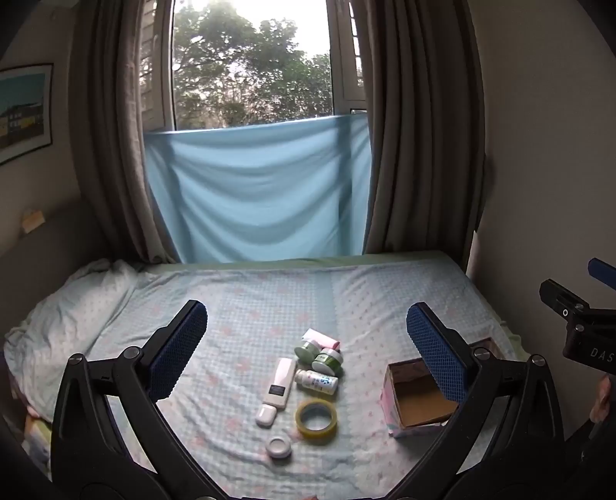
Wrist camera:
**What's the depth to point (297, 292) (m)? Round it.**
0.87 metres

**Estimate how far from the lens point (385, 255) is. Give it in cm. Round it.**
105 centimetres

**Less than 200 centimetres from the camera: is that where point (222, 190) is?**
Yes

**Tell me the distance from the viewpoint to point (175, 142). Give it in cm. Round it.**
103 centimetres

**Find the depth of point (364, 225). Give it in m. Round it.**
1.21 metres

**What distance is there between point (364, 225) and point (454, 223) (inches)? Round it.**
19 inches

